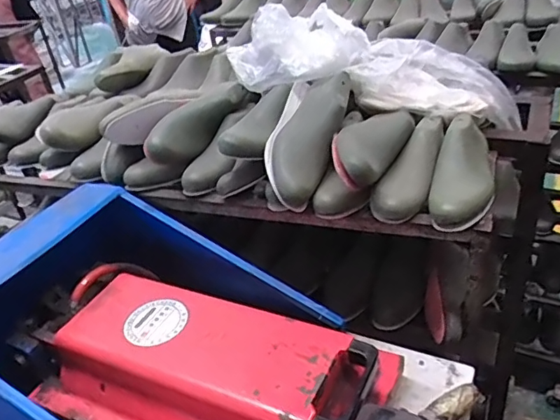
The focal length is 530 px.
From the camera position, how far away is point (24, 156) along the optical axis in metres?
1.132

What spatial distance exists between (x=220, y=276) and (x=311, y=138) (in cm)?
30.0

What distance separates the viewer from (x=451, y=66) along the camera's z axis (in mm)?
1042

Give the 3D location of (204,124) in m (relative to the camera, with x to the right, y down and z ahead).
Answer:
(-0.148, -0.168, 1.034)

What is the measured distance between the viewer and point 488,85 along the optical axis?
1.021 meters

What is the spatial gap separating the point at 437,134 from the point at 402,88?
12.0 centimetres

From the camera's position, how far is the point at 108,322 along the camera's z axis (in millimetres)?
808

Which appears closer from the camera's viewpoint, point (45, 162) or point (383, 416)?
point (383, 416)

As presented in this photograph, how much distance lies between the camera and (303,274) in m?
1.149

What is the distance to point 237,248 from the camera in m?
1.144

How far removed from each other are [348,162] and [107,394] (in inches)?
19.32

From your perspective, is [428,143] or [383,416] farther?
[428,143]

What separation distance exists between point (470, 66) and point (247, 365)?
738 millimetres

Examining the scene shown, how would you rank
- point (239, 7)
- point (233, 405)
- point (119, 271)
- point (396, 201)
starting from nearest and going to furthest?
point (233, 405) < point (396, 201) < point (119, 271) < point (239, 7)

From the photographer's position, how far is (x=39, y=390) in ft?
2.695

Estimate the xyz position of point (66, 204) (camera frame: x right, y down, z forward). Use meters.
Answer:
(-0.386, -0.010, 0.946)

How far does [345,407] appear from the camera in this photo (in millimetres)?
709

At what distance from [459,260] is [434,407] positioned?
0.416 meters

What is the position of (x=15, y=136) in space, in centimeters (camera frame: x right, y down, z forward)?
(-58.5, -16.3, 115.5)

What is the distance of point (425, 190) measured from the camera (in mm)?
837

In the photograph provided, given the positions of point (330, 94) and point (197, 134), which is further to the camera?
point (197, 134)

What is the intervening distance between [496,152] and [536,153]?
0.347m

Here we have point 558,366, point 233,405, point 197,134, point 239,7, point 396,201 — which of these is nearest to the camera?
point 233,405
